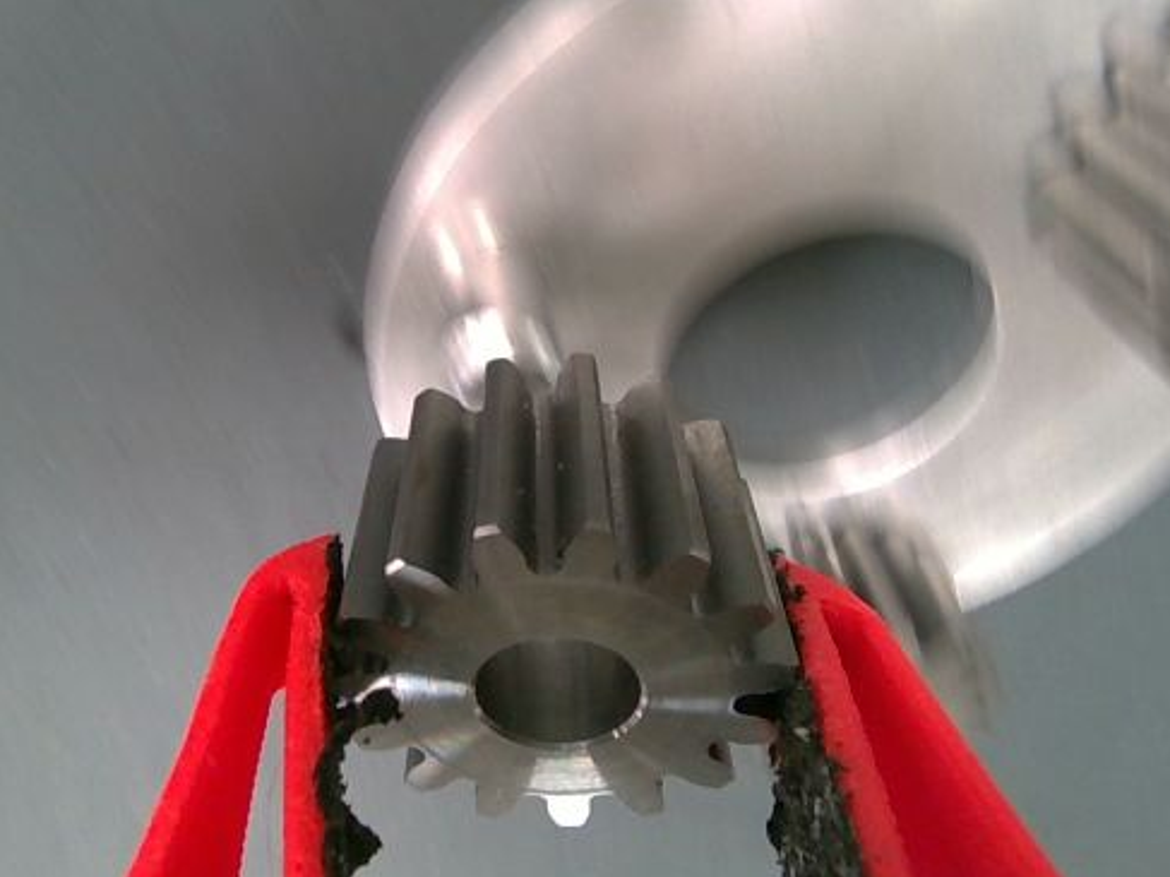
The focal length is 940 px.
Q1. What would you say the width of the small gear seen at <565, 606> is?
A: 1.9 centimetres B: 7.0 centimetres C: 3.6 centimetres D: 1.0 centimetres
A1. C: 3.6 centimetres

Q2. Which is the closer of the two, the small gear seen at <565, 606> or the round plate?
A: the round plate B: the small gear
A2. B: the small gear

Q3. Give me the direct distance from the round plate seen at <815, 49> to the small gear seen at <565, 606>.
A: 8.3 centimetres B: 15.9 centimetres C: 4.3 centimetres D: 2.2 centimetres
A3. A: 8.3 centimetres

